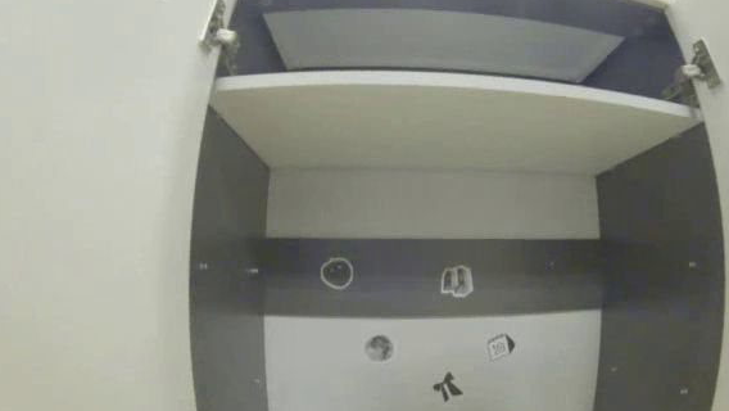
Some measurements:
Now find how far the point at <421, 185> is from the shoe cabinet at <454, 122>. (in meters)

About 0.176m.

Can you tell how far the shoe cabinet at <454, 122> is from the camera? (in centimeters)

About 44.7cm.

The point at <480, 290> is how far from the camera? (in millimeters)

About 568mm.

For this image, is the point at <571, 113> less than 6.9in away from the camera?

No.

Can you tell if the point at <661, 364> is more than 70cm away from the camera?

No.

